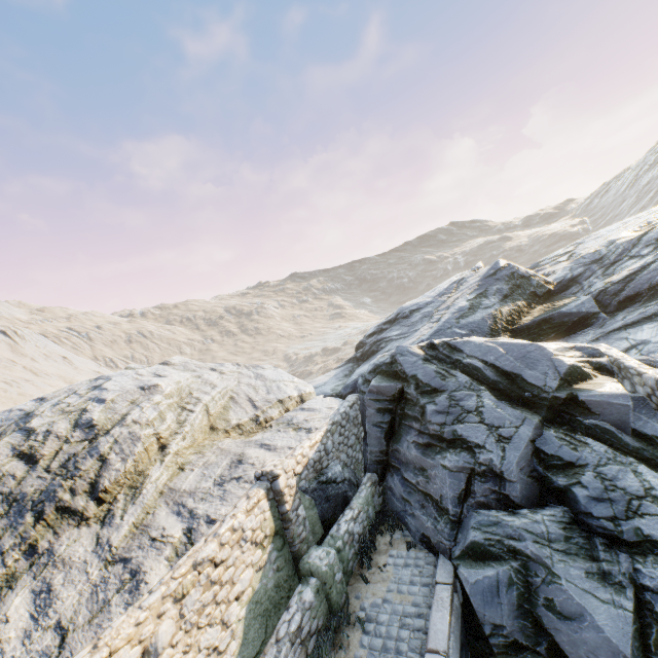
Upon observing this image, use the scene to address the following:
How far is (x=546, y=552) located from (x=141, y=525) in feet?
30.8

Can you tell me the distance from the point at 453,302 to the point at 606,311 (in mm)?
5720

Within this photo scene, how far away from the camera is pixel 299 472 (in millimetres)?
8750

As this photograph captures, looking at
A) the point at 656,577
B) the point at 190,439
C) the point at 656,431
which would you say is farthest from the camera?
the point at 190,439

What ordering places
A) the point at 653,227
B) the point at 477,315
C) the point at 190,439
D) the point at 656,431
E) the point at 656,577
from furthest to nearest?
the point at 653,227, the point at 477,315, the point at 190,439, the point at 656,431, the point at 656,577

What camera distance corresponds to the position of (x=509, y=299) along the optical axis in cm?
1455

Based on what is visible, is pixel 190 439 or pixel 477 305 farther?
pixel 477 305

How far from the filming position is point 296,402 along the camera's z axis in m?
16.0

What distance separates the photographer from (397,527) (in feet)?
30.5

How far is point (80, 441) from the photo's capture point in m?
11.4

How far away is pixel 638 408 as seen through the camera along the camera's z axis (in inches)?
307

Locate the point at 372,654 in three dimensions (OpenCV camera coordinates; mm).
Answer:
(819, 6101, 6168)

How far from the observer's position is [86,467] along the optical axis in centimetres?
1011

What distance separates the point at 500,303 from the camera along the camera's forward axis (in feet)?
46.4

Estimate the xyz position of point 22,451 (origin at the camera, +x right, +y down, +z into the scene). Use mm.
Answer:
(-10283, 4117, 11023)

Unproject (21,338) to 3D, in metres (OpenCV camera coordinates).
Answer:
(-55.51, 1.76, 59.31)

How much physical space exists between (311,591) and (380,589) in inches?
70.6

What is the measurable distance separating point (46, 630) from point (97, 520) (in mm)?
2755

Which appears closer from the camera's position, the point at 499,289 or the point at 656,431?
the point at 656,431

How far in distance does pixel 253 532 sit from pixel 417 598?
12.4 feet

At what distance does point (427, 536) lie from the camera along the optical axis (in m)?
8.29

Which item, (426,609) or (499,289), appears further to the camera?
(499,289)

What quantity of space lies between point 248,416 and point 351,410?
4.93m
